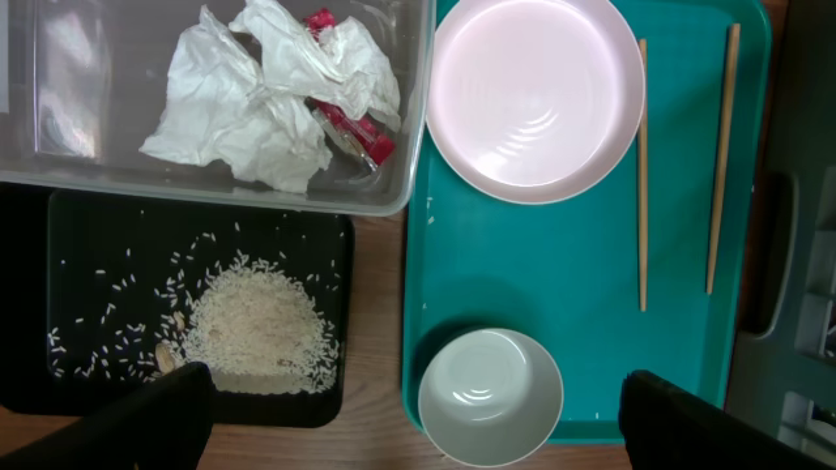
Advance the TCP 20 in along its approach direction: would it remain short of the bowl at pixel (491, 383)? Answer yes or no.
No.
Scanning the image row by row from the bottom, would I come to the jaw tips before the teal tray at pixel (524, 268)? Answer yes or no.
Yes.
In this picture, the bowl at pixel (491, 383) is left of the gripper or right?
Right.
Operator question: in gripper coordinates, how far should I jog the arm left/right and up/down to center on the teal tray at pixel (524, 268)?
Right by 3.7 in; down by 4.9 in.
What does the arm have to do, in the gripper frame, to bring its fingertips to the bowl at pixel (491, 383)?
Right by 2.6 in; down by 8.8 in; forward by 8.8 in.
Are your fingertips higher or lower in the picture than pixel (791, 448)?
Higher.
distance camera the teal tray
Roughly 15.2 in.
